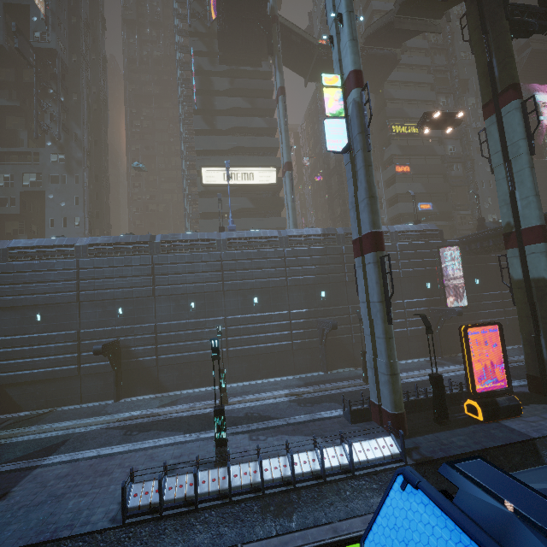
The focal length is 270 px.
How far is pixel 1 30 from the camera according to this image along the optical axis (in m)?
34.9

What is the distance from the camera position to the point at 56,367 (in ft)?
72.7

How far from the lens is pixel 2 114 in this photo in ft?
125

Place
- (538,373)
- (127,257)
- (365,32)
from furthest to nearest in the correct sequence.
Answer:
(365,32)
(127,257)
(538,373)

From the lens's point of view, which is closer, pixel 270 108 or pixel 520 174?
pixel 520 174

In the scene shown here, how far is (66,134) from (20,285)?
87.2ft

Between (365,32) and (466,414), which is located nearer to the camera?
(466,414)

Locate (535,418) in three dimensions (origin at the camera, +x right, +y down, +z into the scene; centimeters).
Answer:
(1342, 742, 1401)

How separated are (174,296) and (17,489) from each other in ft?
48.5

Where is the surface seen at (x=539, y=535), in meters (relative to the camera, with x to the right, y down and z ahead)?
(2.55, 2.50, 2.62)

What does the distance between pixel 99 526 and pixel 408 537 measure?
11012 millimetres

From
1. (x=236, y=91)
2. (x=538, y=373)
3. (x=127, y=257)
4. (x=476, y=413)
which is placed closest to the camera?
(x=476, y=413)

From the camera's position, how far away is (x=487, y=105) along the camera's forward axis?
60.7ft

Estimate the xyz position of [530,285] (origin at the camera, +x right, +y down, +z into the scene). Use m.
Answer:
(15.66, 0.76, 16.67)

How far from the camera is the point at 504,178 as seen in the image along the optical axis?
700 inches

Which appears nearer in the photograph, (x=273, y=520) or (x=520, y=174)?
(x=273, y=520)

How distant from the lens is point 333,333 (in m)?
26.3

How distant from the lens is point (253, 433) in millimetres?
14875

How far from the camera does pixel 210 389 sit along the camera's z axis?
918 inches

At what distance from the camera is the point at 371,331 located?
14.9 meters

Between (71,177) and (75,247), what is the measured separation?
795 inches

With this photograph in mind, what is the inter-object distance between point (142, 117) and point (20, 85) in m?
29.5

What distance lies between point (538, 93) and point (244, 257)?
69.2m
